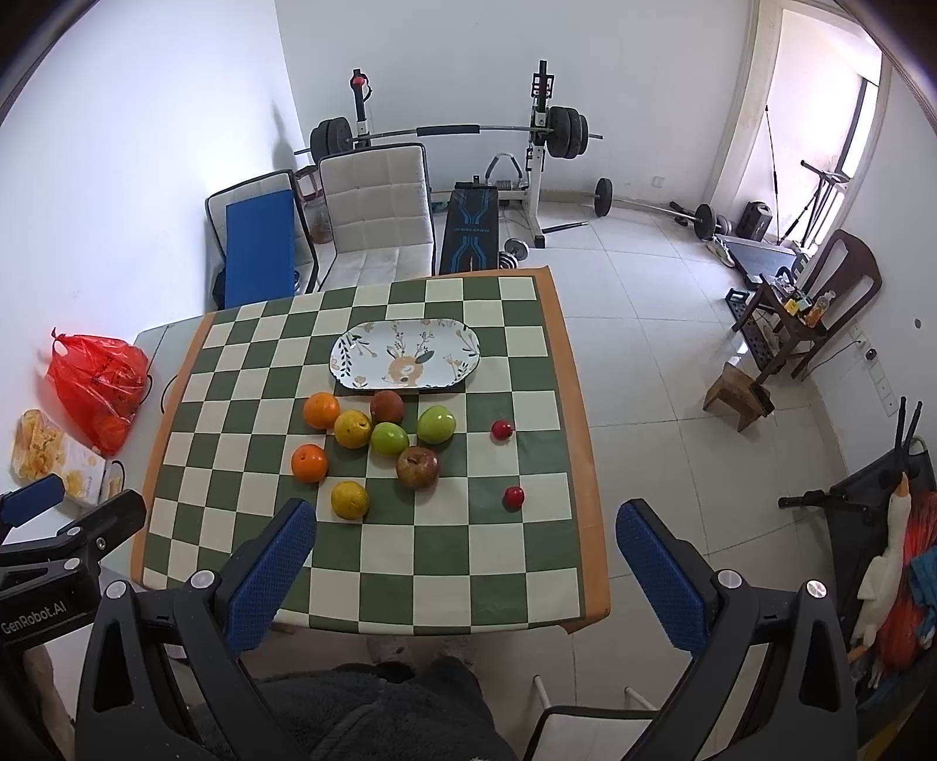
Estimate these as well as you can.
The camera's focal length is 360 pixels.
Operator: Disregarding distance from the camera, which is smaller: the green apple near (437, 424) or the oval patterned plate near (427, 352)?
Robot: the green apple
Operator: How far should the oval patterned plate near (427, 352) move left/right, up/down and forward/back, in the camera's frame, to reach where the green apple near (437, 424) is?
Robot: 3 centimetres to the right, 12 centimetres down and 11 centimetres back
